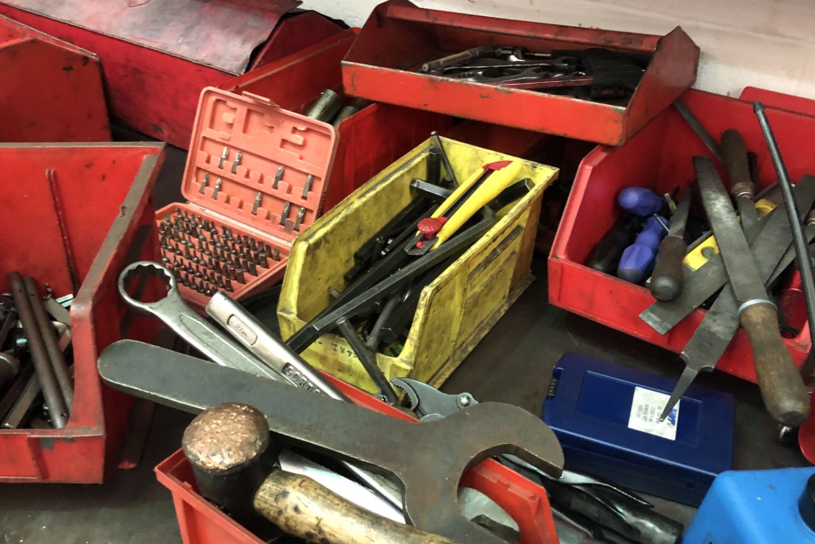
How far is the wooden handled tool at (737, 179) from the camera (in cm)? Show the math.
Edges: (729, 129), (751, 228)
True size across the line of sight ~ 12.8 cm
Apparent size = sqrt((751 - 729)**2 + (228 - 129)**2) = 101 px
Focal length ~ 690 px
Depth = focal length * true size / apparent size = 690 * 12.8 / 101 = 87.4 cm
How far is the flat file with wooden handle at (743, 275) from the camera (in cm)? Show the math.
Edges: (708, 157), (791, 426)
True size across the line of sight ~ 26.9 cm
Apparent size = sqrt((791 - 708)**2 + (426 - 157)**2) = 282 px
Depth = focal length * true size / apparent size = 690 * 26.9 / 282 = 65.8 cm
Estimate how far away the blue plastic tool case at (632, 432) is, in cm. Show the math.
Edges: (543, 405), (734, 455)
True size across the line of sight ~ 20.1 cm
Apparent size = sqrt((734 - 543)**2 + (455 - 405)**2) = 197 px
Depth = focal length * true size / apparent size = 690 * 20.1 / 197 = 70.4 cm
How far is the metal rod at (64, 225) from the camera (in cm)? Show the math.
Edges: (49, 168), (76, 292)
True size across the line of sight ~ 16.9 cm
Apparent size = sqrt((76 - 49)**2 + (292 - 168)**2) = 127 px
Depth = focal length * true size / apparent size = 690 * 16.9 / 127 = 91.8 cm
